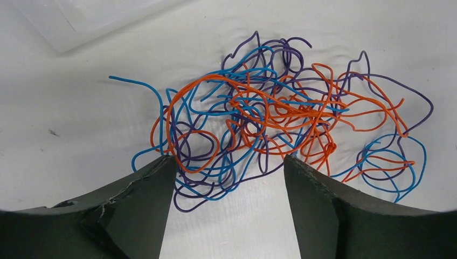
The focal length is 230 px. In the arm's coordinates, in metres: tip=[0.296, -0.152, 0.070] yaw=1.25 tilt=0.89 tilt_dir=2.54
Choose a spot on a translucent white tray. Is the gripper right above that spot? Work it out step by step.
Translucent white tray: pixel (70, 21)
Going straight down, the gripper lands at: (206, 151)
Offset right in the image ≈ -0.101 m
Offset up in the image ≈ 0.098 m
Image right, in the arm's axes = (cos(yaw), sin(yaw)) = (cos(1.25), sin(1.25)) = (0.315, 0.949)
Image up, in the arm's axes = (-sin(yaw), cos(yaw)) = (-0.949, 0.315)
Move = offset right · image right + offset up · image up = -0.101 · (0.315, 0.949) + 0.098 · (-0.949, 0.315) = (-0.125, -0.065) m
Goal = tip + move = (0.296, -0.152) + (-0.125, -0.065) = (0.171, -0.217) m
Length of the move = √((-0.125)² + (-0.065)²) = 0.141 m
Lined up (within 0.02 m)? 0.141 ≥ 0.02, so no
